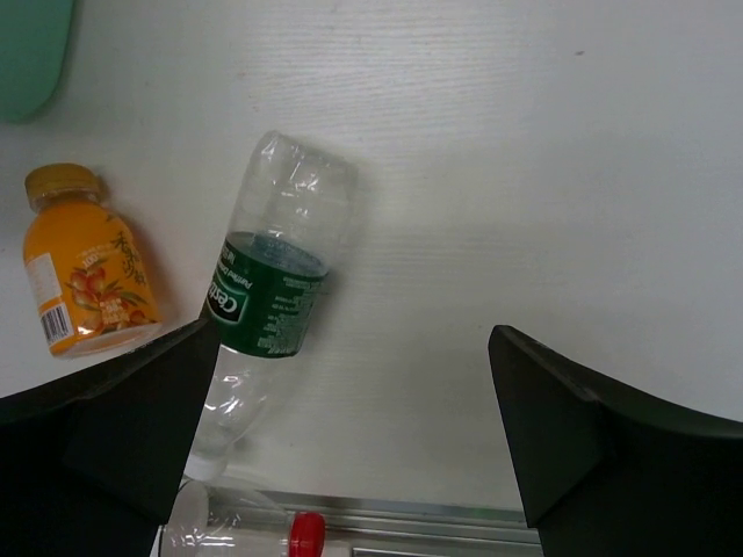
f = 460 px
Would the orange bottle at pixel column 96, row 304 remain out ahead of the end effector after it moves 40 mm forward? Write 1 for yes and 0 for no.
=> 1
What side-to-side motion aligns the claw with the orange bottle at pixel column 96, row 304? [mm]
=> 152 mm left
